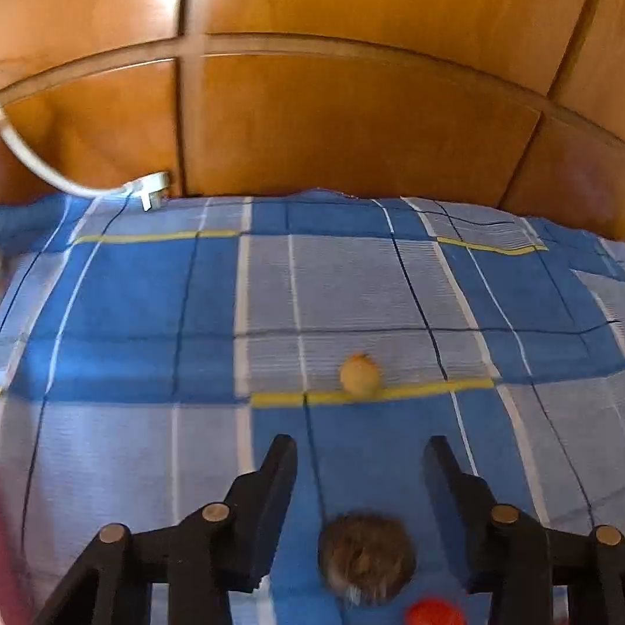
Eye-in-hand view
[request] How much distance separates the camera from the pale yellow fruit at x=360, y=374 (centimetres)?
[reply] Depth: 21 centimetres.
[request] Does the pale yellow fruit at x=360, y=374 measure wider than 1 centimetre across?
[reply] yes
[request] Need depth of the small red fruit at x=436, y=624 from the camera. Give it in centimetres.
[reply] Maybe 13 centimetres.
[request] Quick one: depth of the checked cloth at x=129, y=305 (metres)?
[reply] Somewhere near 0.21 metres.
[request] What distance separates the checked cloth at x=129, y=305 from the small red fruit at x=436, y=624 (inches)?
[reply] ~11 inches
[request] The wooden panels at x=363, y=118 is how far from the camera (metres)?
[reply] Depth: 0.30 metres.
